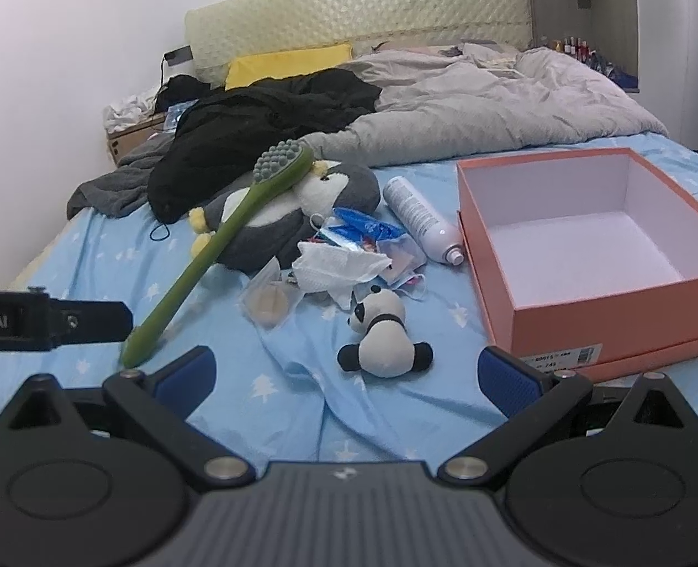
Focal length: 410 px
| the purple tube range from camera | Not in the image |
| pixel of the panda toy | (382,333) |
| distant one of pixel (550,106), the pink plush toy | Not visible |
